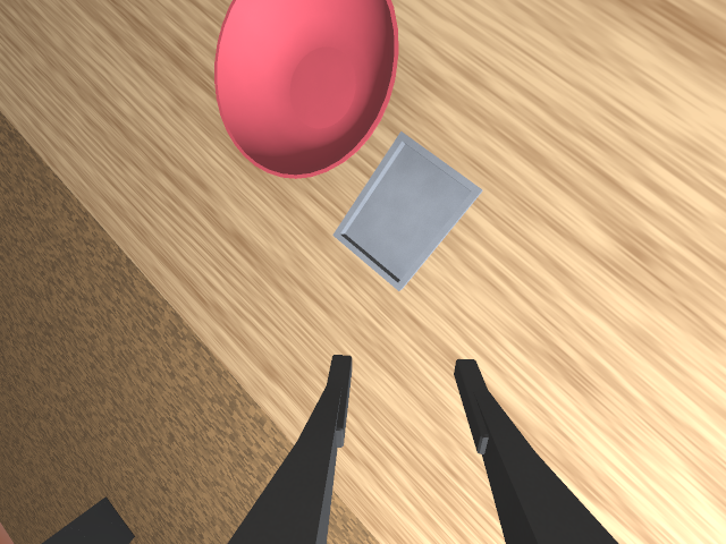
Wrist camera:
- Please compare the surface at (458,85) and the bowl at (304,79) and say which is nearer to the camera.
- It's the surface at (458,85).
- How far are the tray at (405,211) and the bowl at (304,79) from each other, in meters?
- approx 0.149 m
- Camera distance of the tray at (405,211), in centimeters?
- It's 26.5 cm away.
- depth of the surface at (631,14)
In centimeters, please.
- 19.6 cm, roughly.
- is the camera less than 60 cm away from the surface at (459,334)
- Yes.
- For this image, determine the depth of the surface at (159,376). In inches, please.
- It's about 60.9 in away.
